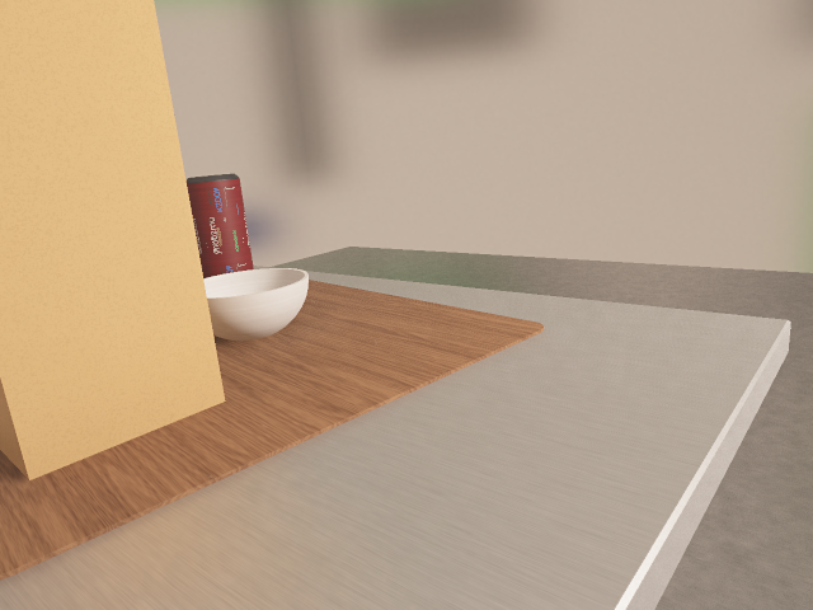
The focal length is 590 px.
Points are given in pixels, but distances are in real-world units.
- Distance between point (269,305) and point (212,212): 16 cm
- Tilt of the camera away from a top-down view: 75 deg
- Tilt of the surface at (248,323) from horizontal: 58 deg
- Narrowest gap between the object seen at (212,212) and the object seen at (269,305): 3 cm
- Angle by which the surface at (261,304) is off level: 77 deg
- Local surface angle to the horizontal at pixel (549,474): 0 deg
